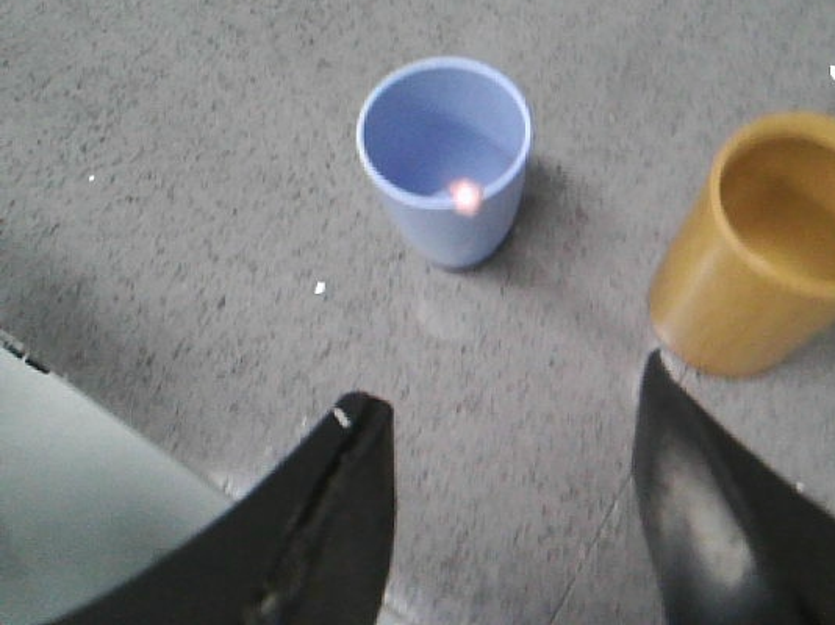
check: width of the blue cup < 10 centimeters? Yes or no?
Yes
